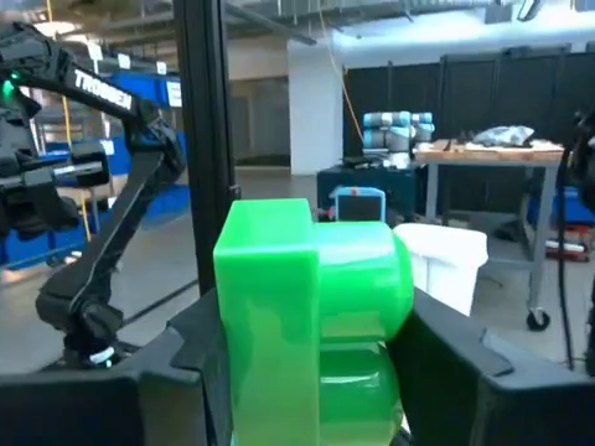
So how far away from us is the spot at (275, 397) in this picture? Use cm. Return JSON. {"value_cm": 8}
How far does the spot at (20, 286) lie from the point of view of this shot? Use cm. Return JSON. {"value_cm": 294}
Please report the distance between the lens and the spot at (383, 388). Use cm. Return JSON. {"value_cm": 9}
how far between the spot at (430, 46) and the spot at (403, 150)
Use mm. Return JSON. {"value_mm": 2500}
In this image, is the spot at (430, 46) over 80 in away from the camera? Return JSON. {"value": true}
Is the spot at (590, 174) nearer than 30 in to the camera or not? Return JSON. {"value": true}
